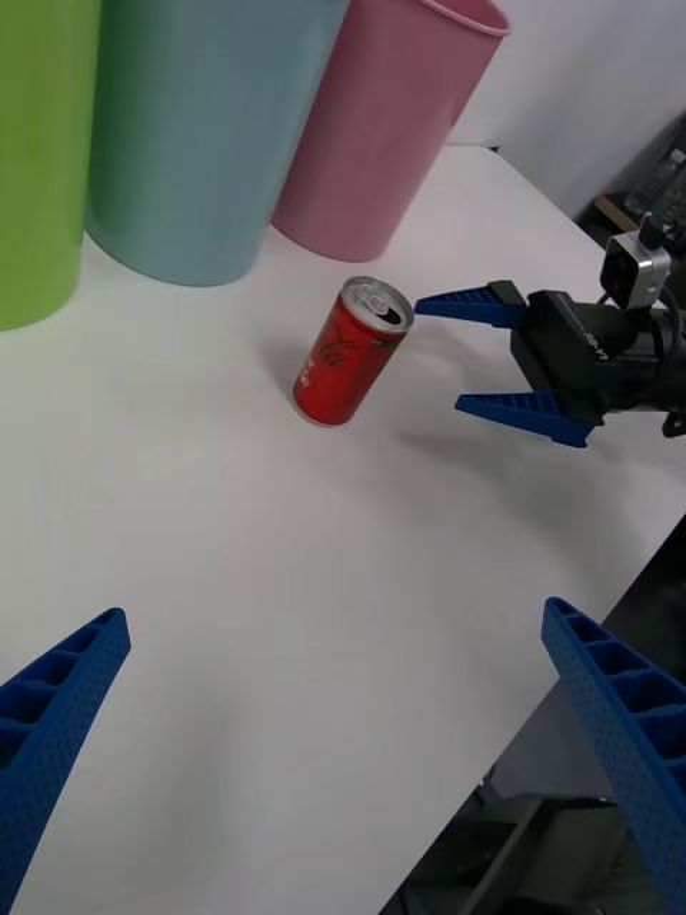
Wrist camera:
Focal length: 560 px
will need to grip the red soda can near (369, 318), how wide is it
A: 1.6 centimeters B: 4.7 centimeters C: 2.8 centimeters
B
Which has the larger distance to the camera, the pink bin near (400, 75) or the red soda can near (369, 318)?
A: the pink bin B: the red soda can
A
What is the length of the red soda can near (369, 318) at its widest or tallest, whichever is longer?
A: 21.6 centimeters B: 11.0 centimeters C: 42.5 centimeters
B
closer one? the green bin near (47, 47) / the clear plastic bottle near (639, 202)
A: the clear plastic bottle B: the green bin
B
